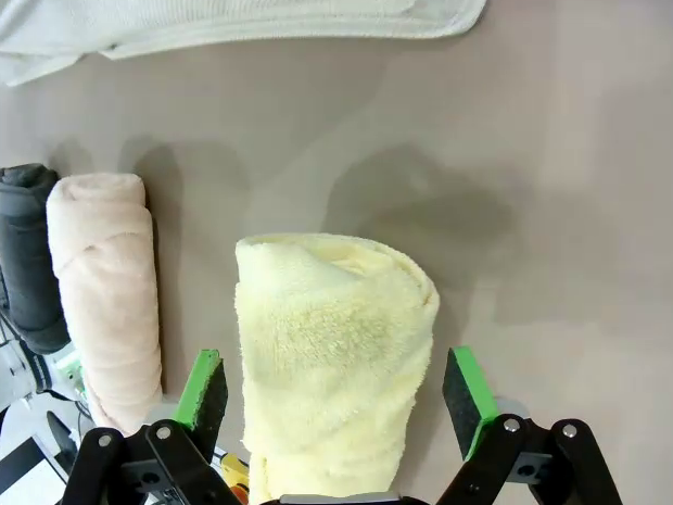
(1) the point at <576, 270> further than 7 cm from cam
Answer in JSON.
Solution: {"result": true}
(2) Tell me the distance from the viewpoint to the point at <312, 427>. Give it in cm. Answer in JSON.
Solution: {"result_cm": 14.4}
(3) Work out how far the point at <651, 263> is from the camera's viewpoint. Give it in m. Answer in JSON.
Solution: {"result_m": 0.131}
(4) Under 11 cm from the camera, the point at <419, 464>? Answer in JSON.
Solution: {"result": false}
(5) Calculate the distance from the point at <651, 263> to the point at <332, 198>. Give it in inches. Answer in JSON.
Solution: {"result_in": 6.1}
